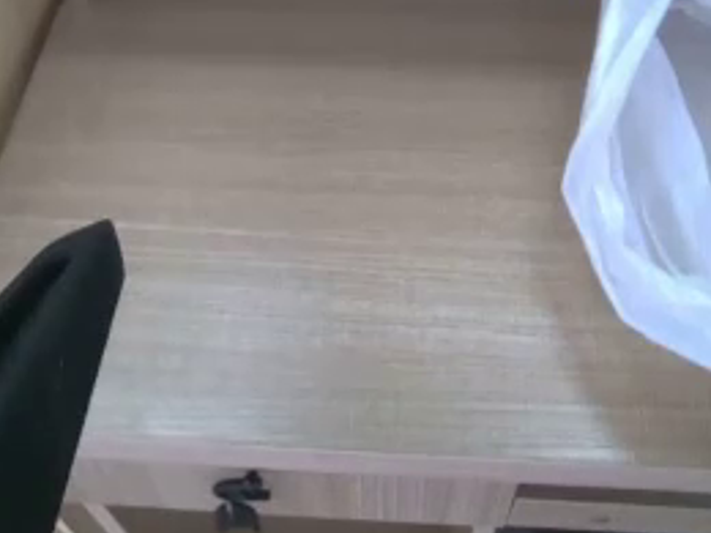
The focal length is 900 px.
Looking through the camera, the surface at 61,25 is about 24.2 inches away.
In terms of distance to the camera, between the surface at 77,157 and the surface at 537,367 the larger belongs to the surface at 77,157.
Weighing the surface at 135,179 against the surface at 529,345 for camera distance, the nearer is the surface at 529,345.
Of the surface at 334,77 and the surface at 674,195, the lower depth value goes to the surface at 674,195.
